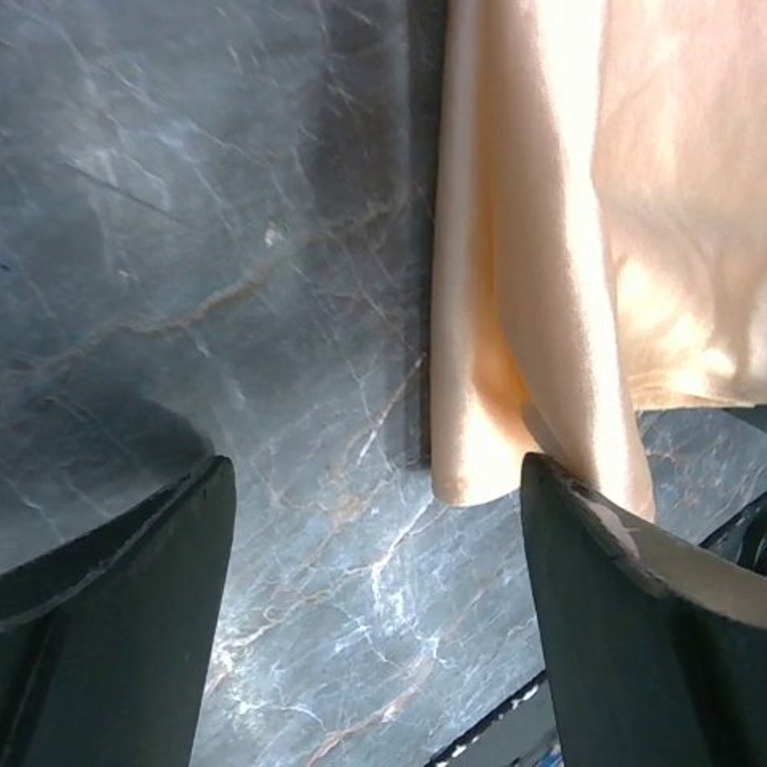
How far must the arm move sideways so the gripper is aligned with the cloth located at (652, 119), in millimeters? Right 82 mm.
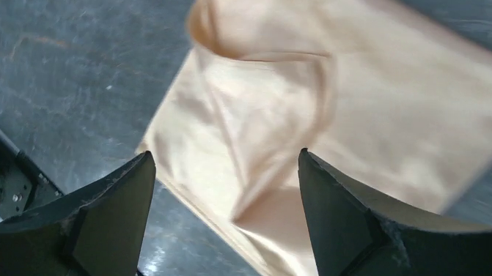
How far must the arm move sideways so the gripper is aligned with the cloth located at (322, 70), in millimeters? Right 75 mm.
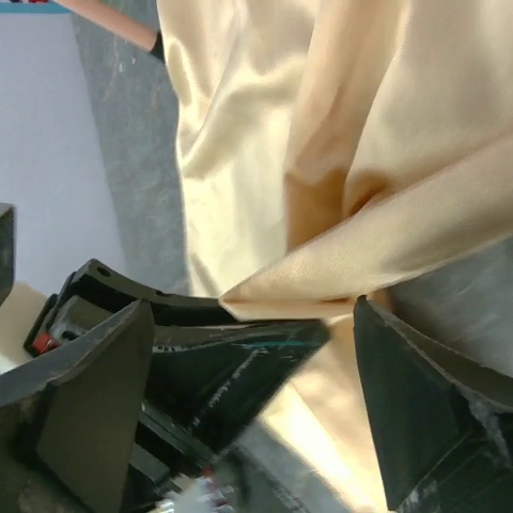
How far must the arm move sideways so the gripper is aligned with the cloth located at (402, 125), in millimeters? Right 58 mm.
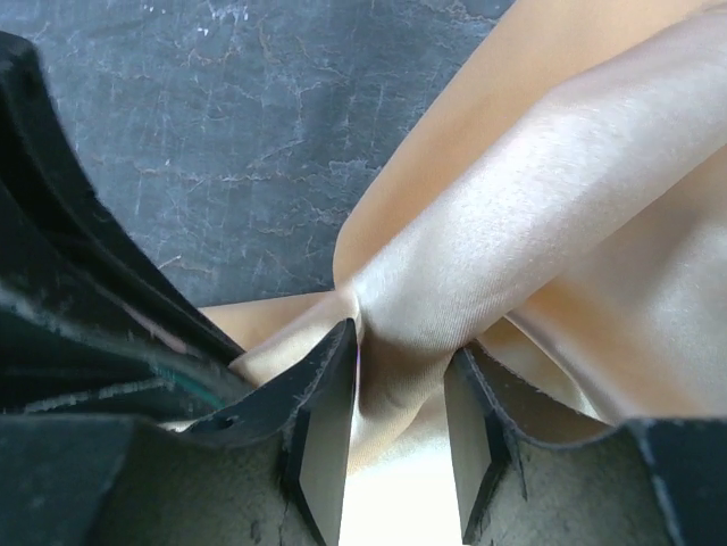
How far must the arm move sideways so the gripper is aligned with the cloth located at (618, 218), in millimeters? Right 53 mm.
